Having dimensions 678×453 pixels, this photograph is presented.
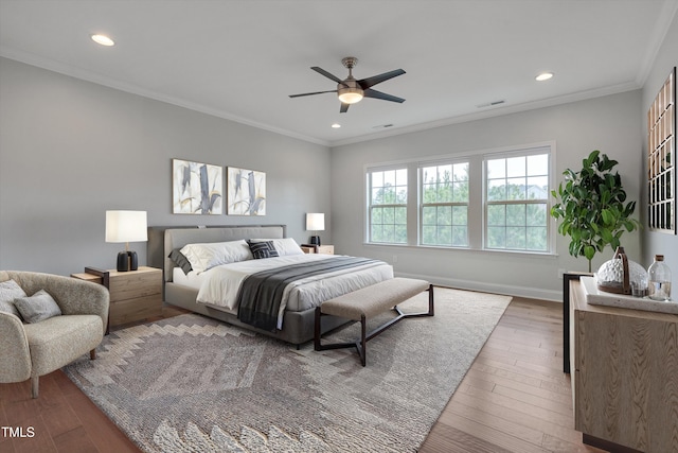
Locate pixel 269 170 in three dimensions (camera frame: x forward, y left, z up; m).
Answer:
(5.80, 1.26, 1.02)

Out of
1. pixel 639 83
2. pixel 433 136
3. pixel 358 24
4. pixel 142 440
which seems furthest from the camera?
pixel 433 136

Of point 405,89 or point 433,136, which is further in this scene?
point 433,136

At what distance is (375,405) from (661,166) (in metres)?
3.30

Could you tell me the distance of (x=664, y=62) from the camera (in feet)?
9.34

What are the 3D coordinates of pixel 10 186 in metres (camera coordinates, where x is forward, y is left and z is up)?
(3.19, 3.30, 0.40)

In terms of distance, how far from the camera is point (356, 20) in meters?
2.71

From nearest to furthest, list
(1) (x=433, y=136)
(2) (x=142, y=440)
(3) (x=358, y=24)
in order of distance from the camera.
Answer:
1. (2) (x=142, y=440)
2. (3) (x=358, y=24)
3. (1) (x=433, y=136)

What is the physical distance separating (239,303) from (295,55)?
2612 millimetres

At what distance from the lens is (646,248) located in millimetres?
3650

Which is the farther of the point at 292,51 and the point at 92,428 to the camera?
the point at 292,51

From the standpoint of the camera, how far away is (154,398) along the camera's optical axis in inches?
82.6

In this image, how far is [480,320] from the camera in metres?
3.72

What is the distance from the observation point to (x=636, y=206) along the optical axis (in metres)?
4.00

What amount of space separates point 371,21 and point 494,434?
312 centimetres

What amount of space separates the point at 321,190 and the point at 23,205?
4.68m

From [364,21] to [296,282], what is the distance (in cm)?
240

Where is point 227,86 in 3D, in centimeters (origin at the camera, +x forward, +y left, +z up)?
(406, 143, 178)

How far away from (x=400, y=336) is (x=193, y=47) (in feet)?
11.6

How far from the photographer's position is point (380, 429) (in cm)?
181

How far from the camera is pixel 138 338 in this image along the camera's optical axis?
10.2 feet

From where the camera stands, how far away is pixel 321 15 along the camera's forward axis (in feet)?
8.64
